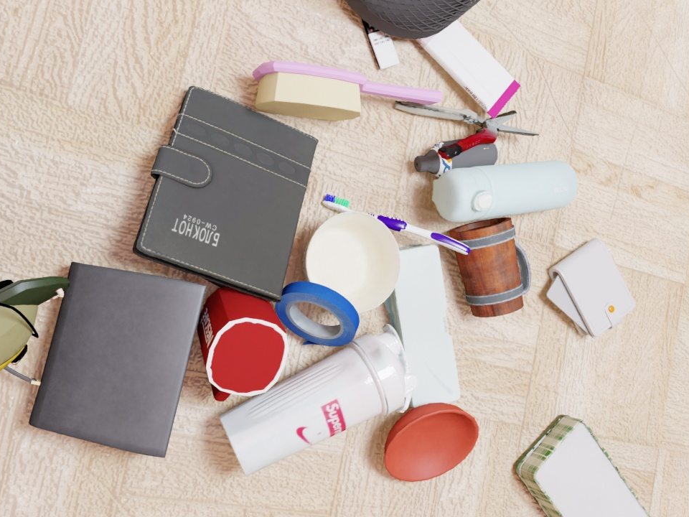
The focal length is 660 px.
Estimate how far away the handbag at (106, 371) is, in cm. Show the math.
Edges: (138, 272), (96, 443)
Real size ≈ 17.8 cm
Size in pixels = √((138 − 96)² + (443 − 272)²) = 176 px
Depth = focal length × real size / size in pixels = 660 × 17.8 / 176 = 66.8 cm
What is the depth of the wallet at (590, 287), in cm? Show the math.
Edges: (566, 255), (616, 326)
Real size ≈ 11.9 cm
Size in pixels = √((616 − 566)² + (326 − 255)²) = 87 px
Depth = focal length × real size / size in pixels = 660 × 11.9 / 87 = 90.3 cm
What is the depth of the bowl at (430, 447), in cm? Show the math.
Edges: (385, 442), (476, 442)
Real size ≈ 11.0 cm
Size in pixels = 476 − 385 = 91 px
Depth = focal length × real size / size in pixels = 660 × 11.0 / 91 = 79.8 cm
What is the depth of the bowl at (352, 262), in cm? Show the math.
Edges: (312, 233), (395, 286)
Real size ≈ 11.4 cm
Size in pixels = √((395 − 312)² + (286 − 233)²) = 98 px
Depth = focal length × real size / size in pixels = 660 × 11.4 / 98 = 76.8 cm
